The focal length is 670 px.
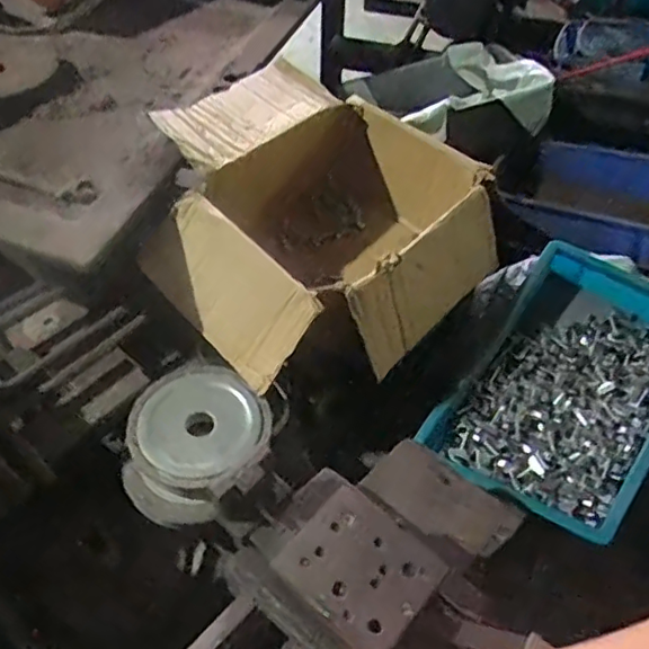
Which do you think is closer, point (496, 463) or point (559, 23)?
point (496, 463)

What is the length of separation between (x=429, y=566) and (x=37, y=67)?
955 mm

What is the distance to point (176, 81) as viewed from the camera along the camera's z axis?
43.05 inches

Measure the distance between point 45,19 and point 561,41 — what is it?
1.132 meters

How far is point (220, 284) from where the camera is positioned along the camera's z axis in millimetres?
844

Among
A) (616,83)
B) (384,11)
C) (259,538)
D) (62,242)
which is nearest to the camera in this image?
(259,538)

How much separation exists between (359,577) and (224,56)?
0.883 meters

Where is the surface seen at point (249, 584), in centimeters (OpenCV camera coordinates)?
(-6.5, 22.4, 57.9)

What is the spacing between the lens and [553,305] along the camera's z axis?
99.8 centimetres

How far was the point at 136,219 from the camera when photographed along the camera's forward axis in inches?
34.30

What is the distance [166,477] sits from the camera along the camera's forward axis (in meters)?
0.739

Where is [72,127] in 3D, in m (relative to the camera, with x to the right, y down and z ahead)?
(-0.372, -0.290, 0.990)

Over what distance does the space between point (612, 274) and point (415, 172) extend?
32.4 centimetres

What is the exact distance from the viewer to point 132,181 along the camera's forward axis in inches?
34.63

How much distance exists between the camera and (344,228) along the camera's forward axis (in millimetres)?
1032

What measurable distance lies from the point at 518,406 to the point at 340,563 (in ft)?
1.432

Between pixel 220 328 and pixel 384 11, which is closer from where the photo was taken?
pixel 220 328

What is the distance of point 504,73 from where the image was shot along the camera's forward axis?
4.340 ft

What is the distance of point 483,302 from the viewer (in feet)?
3.340

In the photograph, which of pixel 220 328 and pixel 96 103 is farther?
pixel 96 103

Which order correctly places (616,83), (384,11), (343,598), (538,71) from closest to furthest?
1. (343,598)
2. (538,71)
3. (616,83)
4. (384,11)

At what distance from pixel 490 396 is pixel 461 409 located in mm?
46

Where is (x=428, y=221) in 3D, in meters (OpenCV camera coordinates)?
(0.170, -0.168, 1.095)
